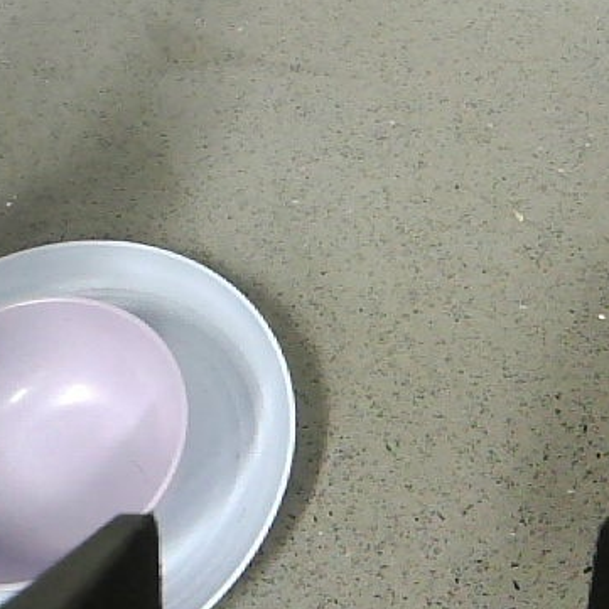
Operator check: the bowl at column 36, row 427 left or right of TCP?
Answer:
left
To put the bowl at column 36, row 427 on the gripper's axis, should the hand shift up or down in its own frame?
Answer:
down
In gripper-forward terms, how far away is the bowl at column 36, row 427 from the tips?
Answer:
0.270 m
